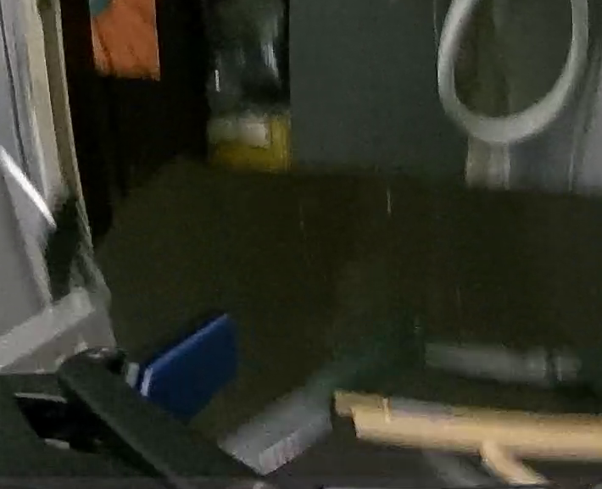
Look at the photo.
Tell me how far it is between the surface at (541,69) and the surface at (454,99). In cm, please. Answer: 15.9 centimetres
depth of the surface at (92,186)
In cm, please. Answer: 114.5 centimetres
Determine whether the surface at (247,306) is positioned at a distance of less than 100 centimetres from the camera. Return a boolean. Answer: true
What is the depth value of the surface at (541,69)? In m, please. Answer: 0.762 metres
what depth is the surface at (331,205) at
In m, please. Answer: 0.578 metres
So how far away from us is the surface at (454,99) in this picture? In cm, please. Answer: 70.7 centimetres
